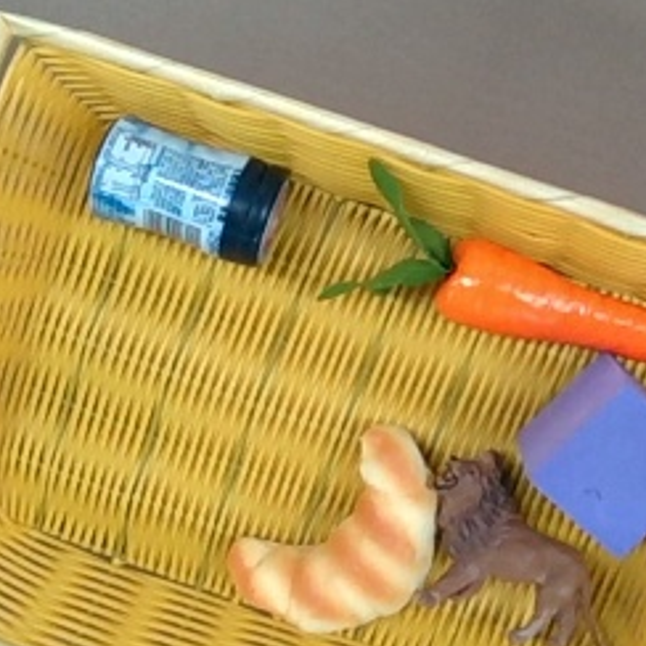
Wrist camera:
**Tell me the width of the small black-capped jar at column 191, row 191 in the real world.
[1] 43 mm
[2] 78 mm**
[1]

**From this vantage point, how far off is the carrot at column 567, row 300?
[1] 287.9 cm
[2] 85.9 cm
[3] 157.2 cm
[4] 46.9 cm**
[4]

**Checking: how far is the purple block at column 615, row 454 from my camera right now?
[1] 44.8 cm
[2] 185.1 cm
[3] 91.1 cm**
[1]

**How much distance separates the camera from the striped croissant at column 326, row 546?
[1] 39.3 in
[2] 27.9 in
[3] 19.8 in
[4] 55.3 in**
[3]

